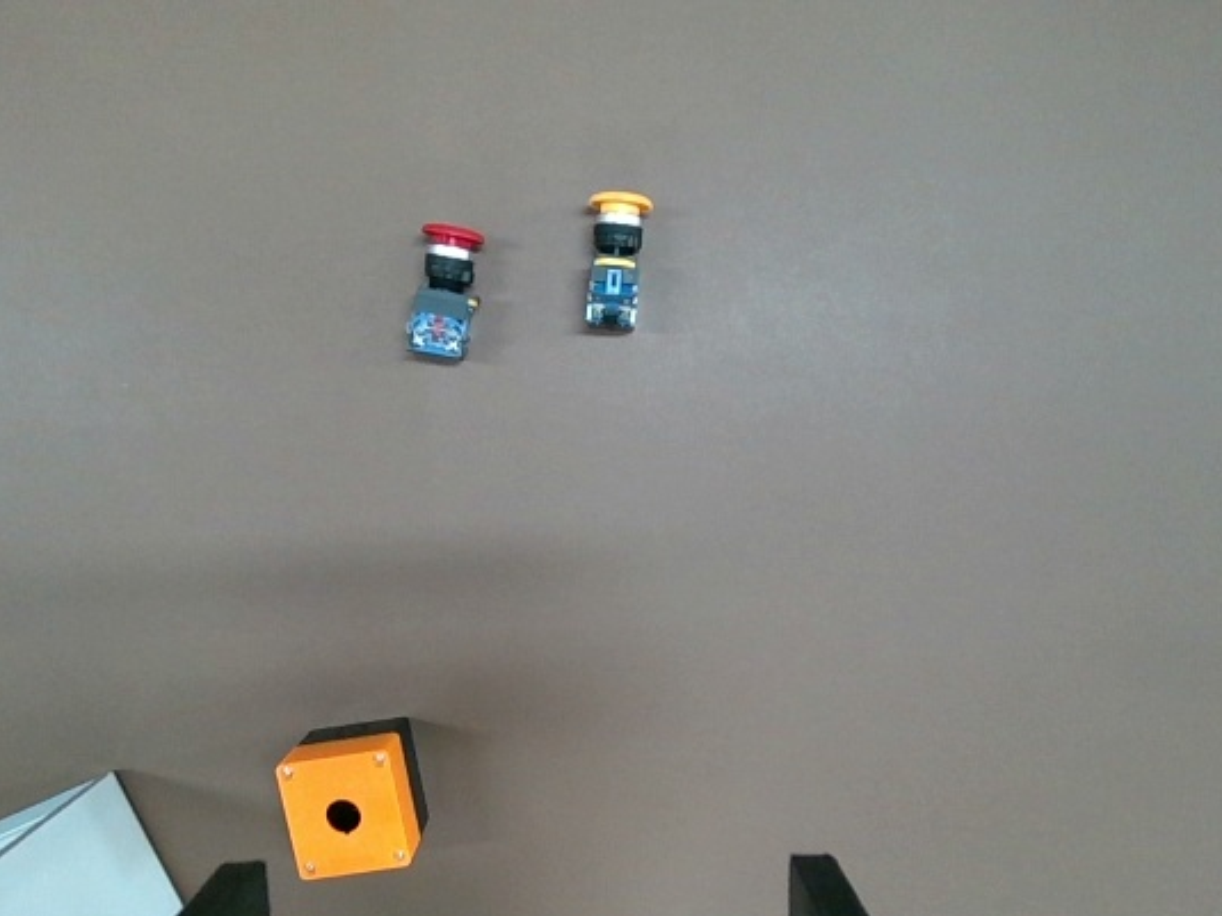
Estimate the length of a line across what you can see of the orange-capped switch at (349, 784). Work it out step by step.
Actual size ≈ 9.3 cm
Endpoints: (341, 726), (363, 871)
Apparent size = √((363 − 341)² + (871 − 726)²) = 147 px
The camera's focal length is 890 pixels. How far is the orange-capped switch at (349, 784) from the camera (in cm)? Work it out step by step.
Depth = focal length × actual size / apparent size = 890 × 9.3 / 147 = 56.3 cm
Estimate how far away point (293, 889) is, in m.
0.622
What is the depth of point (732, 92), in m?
0.537
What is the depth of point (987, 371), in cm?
56.0
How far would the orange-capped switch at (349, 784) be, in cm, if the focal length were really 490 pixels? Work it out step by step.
Depth = focal length × actual size / apparent size = 490 × 9.3 / 147 = 31.0 cm
